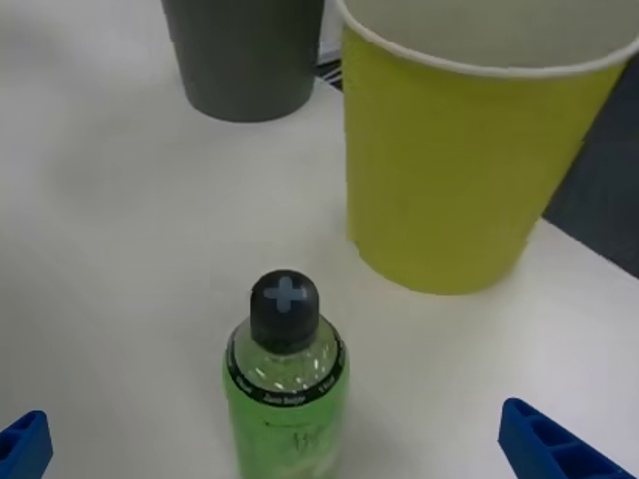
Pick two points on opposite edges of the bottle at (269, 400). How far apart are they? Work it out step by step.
Physical span ≈ 5.7 cm
Opposite edges: (227, 400), (345, 400)
Span in the image = 345 - 227 = 118 px
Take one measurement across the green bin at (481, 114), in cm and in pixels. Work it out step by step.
Physical span ≈ 18.6 cm
Opposite edges: (342, 27), (570, 164)
Span in the image = sqrt((570 - 342)^2 + (164 - 27)^2) = 266 px
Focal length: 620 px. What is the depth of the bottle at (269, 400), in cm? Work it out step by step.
Distance from the camera = focal length * physical span / span in the image = 620 * 5.7 / 118 = 29.9 cm
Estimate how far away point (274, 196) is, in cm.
60.8
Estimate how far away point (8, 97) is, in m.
0.739
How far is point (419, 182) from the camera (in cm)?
42.8
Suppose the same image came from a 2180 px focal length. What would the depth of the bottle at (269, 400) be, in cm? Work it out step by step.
Distance from the camera = focal length * physical span / span in the image = 2180 * 5.7 / 118 = 105.3 cm
